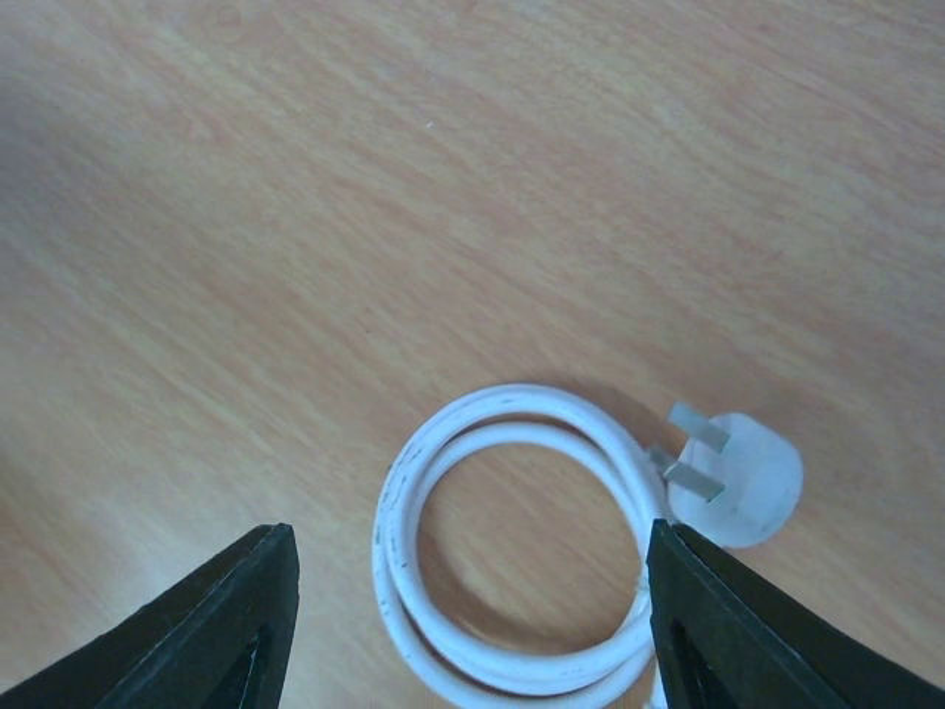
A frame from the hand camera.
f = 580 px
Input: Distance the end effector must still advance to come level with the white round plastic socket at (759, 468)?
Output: Roughly 59 millimetres.
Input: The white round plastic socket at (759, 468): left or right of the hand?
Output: Confirmed: right.
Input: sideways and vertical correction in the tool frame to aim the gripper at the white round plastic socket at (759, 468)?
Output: Move 79 millimetres to the right and 27 millimetres down.
